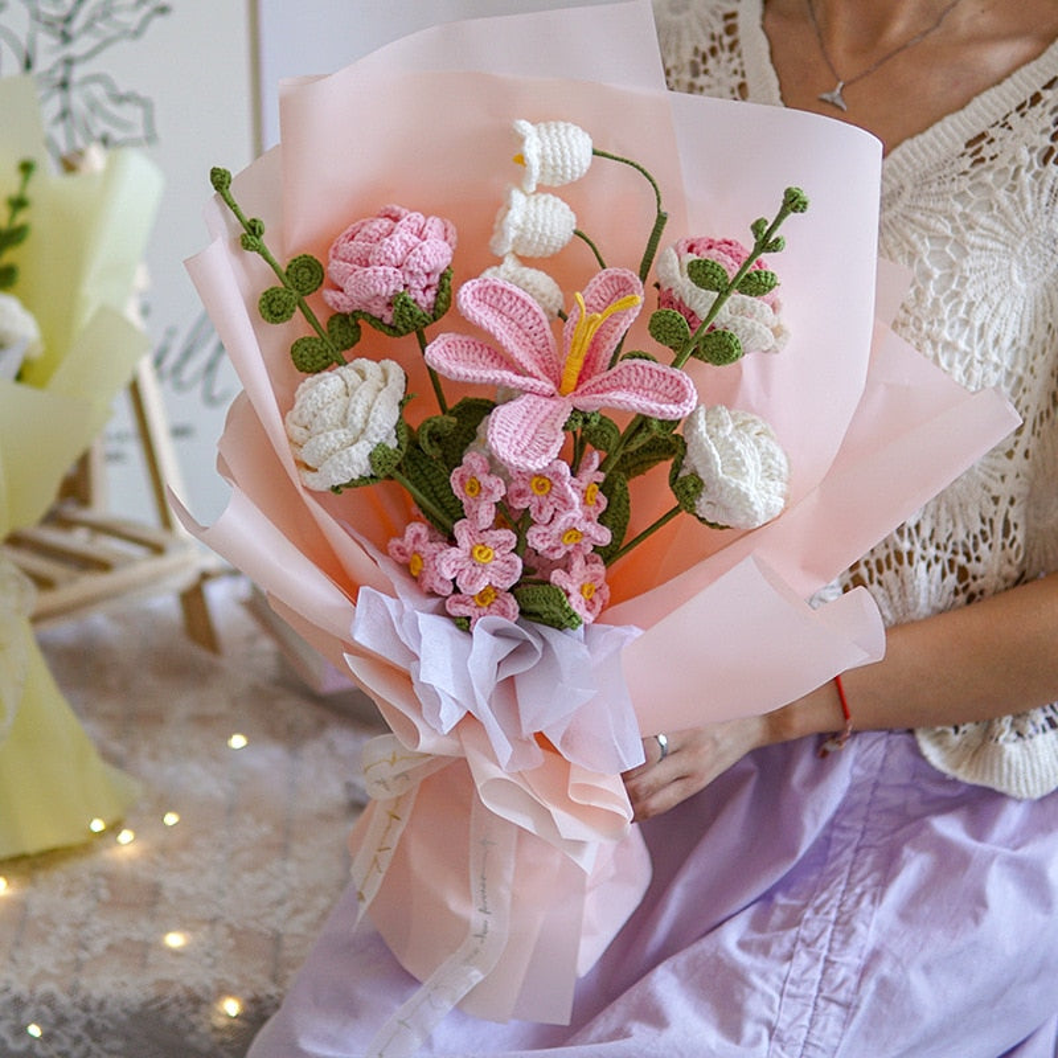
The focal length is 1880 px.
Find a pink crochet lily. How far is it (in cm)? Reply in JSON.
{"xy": [553, 366], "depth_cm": 97.1}
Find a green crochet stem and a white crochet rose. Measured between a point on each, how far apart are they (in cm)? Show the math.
Green crochet stem: at (721, 299), depth ≈ 93.0 cm
White crochet rose: at (344, 421), depth ≈ 95.4 cm
Gap in the image plane ≈ 19.8 cm
Depth gap = 95.4 - 93.0 = 2.4 cm
Distance = √(gap in the image plane² + depth gap²) = √(19.8² + 2.4²) = 19.9 cm
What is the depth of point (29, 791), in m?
1.539
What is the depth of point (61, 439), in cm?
152.1
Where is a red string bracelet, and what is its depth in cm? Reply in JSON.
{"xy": [845, 730], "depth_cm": 118.8}
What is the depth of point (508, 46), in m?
1.017
